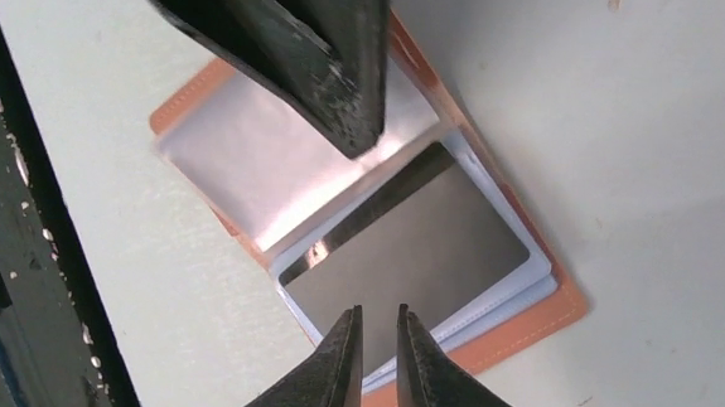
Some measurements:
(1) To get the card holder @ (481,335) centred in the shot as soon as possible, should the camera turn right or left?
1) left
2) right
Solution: 2
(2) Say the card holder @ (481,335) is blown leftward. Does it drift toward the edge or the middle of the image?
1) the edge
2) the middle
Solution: 2
